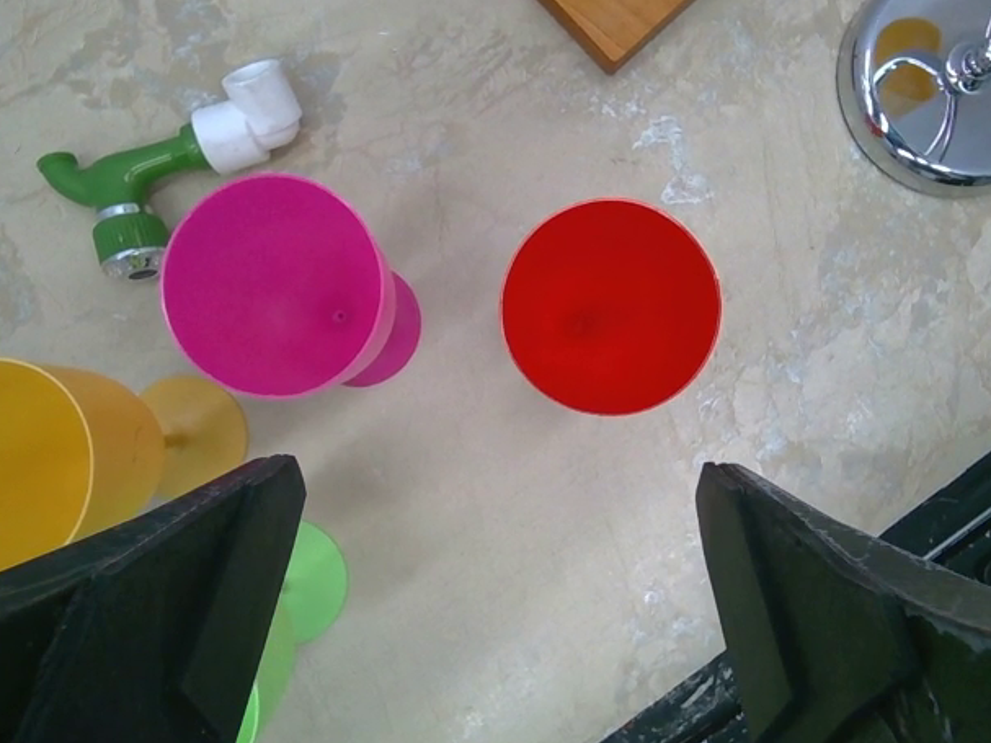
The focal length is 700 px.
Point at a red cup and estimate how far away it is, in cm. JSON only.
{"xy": [613, 291], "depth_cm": 32.4}
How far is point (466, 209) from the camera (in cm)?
43.0
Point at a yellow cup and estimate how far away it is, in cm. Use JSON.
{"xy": [17, 446], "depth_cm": 30.2}
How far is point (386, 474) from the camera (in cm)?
42.2
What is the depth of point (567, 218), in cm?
26.6
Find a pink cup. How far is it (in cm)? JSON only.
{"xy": [291, 307], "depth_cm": 34.4}
